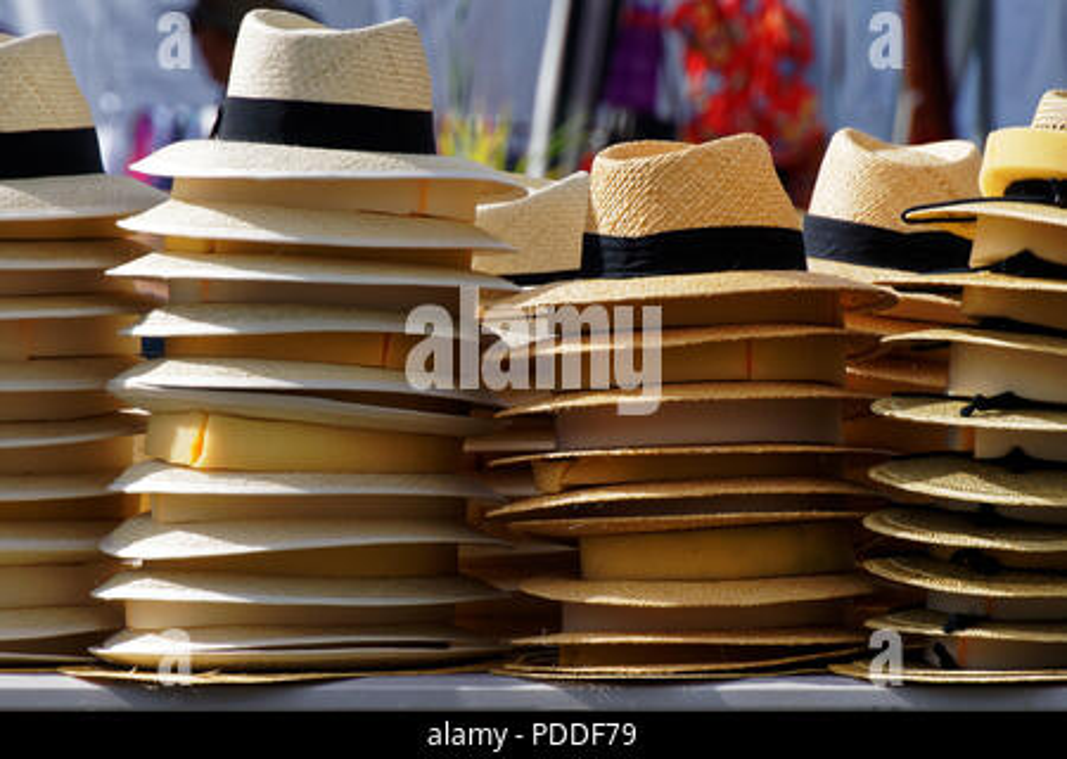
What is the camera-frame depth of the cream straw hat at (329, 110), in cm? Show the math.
Edge pixels: (132, 167), (516, 177)
True size parallel to the image plane ≈ 29.1 cm
Size in pixels = √((516 - 132)² + (177 - 167)²) = 384 px
Focal length ≈ 5780 px
Depth = focal length × true size / size in pixels = 5780 × 29.1 / 384 = 438.0 cm
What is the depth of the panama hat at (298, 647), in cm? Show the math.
Edge pixels: (91, 650), (502, 647)
True size parallel to the image plane ≈ 30.6 cm
Size in pixels = √((502 - 91)² + (650 - 647)²) = 411 px
Depth = focal length × true size / size in pixels = 5780 × 30.6 / 411 = 430.3 cm
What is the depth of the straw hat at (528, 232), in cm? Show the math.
Edge pixels: (476, 222), (587, 222)
True size parallel to the image plane ≈ 9.3 cm
Size in pixels = 587 - 476 = 111 px
Depth = focal length × true size / size in pixels = 5780 × 9.3 / 111 = 484.3 cm
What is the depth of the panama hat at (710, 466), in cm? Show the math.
Edge pixels: (490, 466), (883, 454)
True size parallel to the image plane ≈ 29.6 cm
Size in pixels = √((883 - 490)² + (466 - 454)²) = 393 px
Depth = focal length × true size / size in pixels = 5780 × 29.6 / 393 = 435.3 cm
